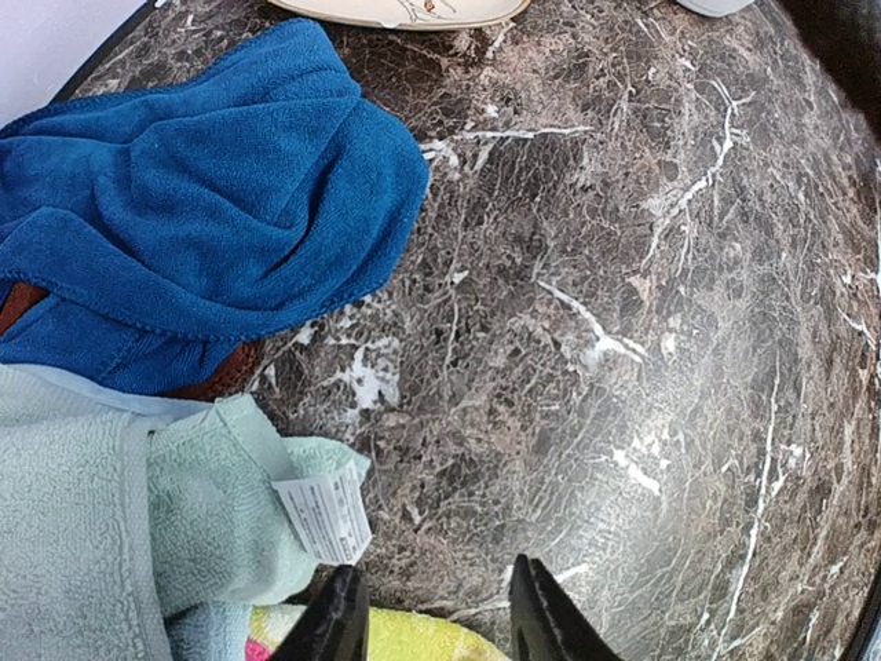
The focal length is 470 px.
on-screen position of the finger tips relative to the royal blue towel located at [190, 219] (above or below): below
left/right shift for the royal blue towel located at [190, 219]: 3.9 inches left
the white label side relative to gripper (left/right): left
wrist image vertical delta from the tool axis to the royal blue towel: 2.3 inches up
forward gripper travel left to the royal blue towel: 4.3 inches
